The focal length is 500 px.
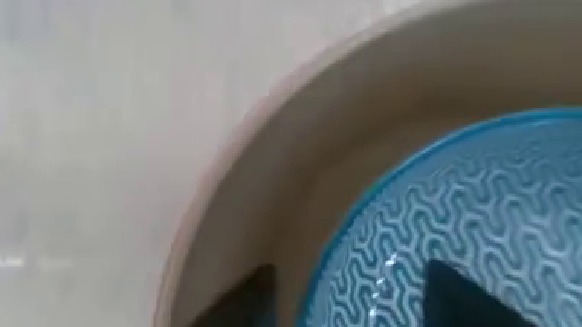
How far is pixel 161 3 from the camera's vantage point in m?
0.259

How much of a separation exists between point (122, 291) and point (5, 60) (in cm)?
14.0

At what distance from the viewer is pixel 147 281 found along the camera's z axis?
0.238 meters

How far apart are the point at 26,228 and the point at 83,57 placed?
9.4 cm

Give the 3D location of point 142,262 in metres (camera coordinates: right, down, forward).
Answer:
(-0.074, 0.049, 0.240)

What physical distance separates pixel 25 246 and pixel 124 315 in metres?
0.065

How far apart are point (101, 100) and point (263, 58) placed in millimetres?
86

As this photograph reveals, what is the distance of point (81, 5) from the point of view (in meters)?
0.263

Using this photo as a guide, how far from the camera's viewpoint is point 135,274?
23.9 cm

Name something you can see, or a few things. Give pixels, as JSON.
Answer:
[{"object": "light blue patterned bowl", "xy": [529, 277]}]

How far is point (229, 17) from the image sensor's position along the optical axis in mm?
255

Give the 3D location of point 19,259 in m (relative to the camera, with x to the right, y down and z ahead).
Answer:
(-0.141, 0.050, 0.247)

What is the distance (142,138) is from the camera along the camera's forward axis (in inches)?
9.83

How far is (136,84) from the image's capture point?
0.833 feet

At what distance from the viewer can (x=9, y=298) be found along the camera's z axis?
0.803 feet
